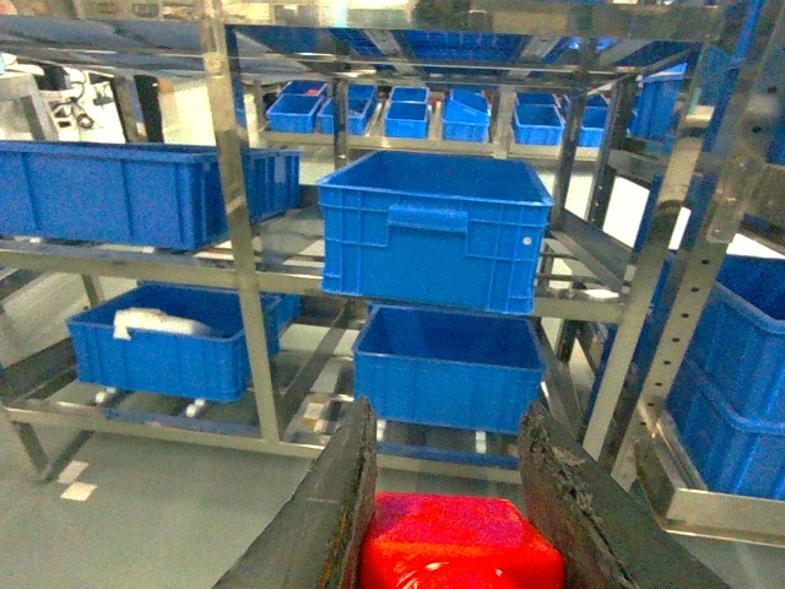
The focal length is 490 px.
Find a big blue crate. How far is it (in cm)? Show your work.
Position in the image: (426, 227)
Endpoints: (324, 215), (541, 241)
Size in the image = √((541 − 324)² + (241 − 215)²) = 219 px
Actual size ≈ 29.6 cm
Distance from the camera = focal length × actual size ÷ size in the image = 490 × 29.6 ÷ 219 = 66.2 cm
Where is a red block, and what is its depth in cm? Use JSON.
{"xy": [426, 540], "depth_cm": 7.6}
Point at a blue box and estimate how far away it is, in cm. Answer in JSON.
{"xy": [191, 367], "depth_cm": 113.3}
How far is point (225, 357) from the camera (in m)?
1.11
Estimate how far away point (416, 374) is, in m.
1.07
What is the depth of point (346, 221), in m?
0.67
